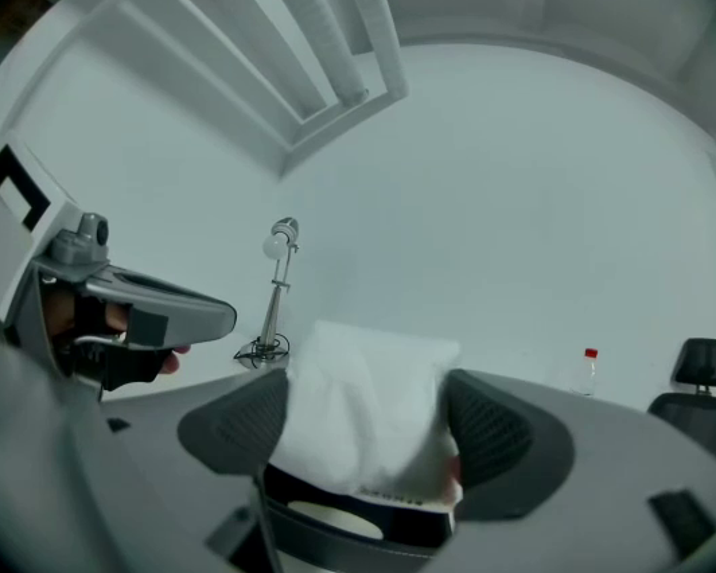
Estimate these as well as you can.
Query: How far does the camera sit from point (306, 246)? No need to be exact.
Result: ~0.73 m
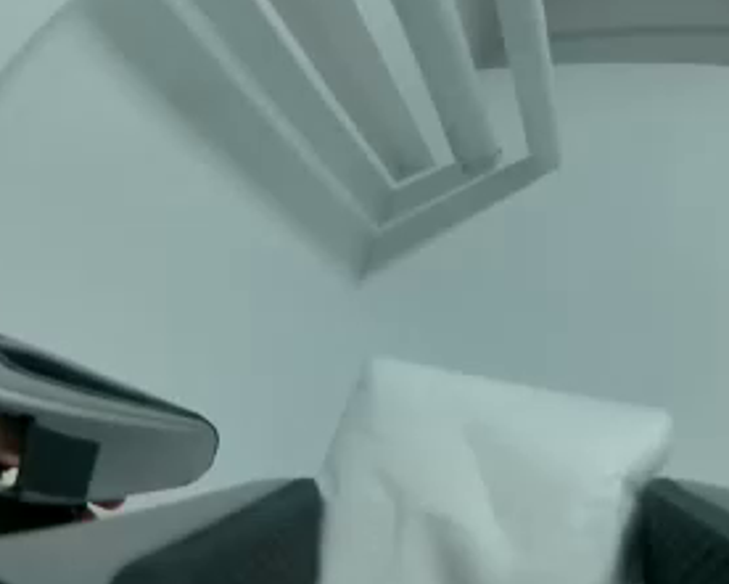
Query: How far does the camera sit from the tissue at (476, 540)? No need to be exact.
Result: ~0.08 m
